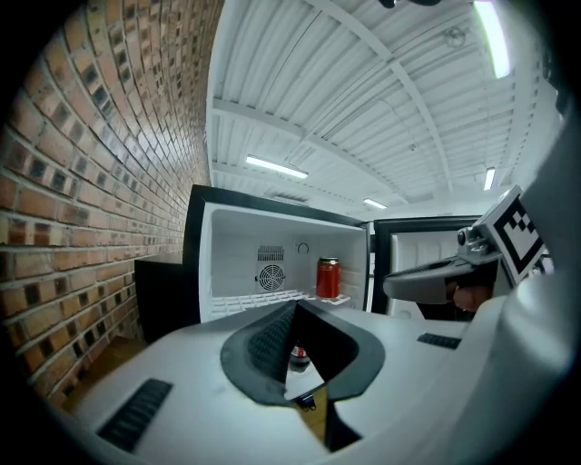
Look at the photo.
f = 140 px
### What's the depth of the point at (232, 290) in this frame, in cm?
34.3 cm

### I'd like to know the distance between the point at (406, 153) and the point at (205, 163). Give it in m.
3.273 m

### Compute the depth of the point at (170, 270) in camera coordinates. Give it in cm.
39.3 cm

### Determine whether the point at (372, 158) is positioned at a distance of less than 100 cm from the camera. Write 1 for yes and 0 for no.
0

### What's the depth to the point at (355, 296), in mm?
346 mm

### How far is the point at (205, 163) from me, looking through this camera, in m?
1.681 m

